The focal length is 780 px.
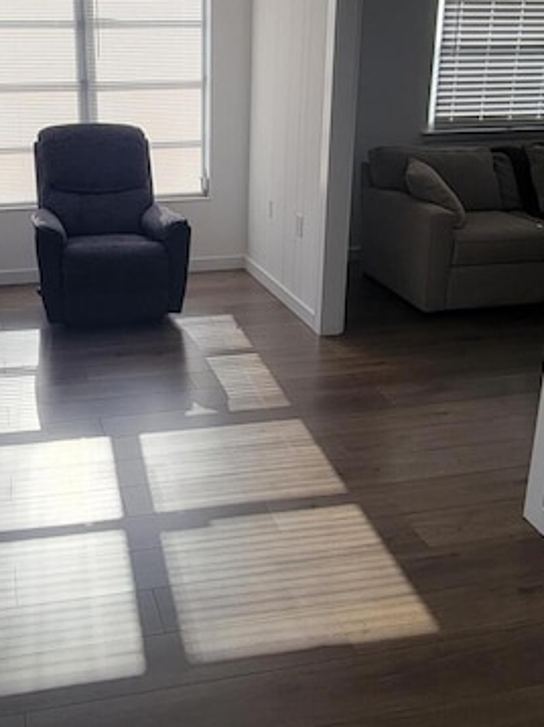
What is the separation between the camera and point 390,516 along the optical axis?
2.76 m

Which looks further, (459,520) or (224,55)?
(224,55)

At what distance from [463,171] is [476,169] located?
0.27 feet

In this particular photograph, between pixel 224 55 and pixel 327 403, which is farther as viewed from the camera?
pixel 224 55

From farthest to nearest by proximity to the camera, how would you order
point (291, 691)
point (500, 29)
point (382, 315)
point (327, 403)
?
point (500, 29), point (382, 315), point (327, 403), point (291, 691)

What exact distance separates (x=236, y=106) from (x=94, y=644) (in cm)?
395

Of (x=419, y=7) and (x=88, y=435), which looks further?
(x=419, y=7)

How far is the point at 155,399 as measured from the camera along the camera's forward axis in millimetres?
3518

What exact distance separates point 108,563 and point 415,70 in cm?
435

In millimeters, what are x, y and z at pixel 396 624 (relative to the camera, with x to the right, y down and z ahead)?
(332, 716, 2278)

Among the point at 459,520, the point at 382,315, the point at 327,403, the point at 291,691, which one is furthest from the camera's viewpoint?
the point at 382,315

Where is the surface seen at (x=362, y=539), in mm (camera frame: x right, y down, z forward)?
(278, 561, 2633)

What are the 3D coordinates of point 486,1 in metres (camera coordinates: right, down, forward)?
(1.46, -2.53, 5.51)

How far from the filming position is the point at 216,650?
84.1 inches

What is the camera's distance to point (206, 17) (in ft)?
16.3

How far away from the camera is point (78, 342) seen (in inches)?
163

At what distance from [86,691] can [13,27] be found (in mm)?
4117

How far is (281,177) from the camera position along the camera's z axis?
4.77m

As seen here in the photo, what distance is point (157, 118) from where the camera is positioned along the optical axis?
5124 millimetres

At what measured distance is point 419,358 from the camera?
13.5ft

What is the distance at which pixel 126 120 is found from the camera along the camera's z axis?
16.6 ft

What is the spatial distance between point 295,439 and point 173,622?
116 cm

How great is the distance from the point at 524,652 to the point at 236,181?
12.7ft
